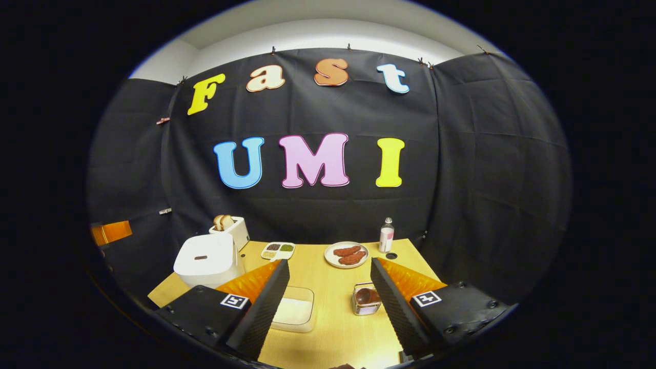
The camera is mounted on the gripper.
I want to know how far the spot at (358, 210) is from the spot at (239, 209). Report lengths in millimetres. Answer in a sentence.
The actual distance between the spot at (358, 210) and the spot at (239, 209) is close to 701 millimetres.
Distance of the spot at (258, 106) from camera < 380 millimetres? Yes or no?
No.
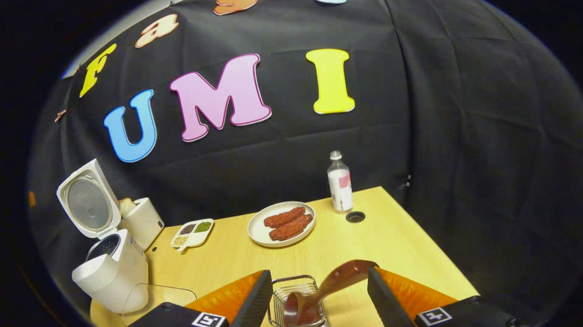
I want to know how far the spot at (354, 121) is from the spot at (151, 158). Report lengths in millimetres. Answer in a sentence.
The actual distance between the spot at (354, 121) and the spot at (151, 158) is close to 847 millimetres.
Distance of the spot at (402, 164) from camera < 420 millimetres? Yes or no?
No.
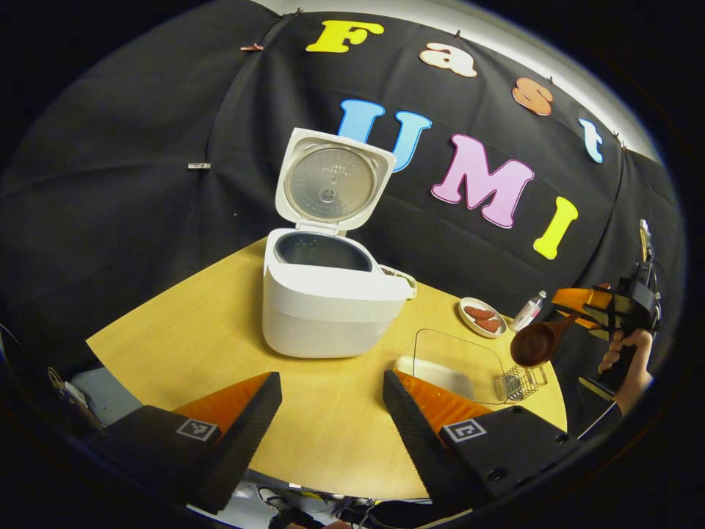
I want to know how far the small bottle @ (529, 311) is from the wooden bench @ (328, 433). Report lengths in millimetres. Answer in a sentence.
The actual distance between the small bottle @ (529, 311) and the wooden bench @ (328, 433) is close to 773 millimetres.
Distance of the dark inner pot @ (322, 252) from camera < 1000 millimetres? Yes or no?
Yes.
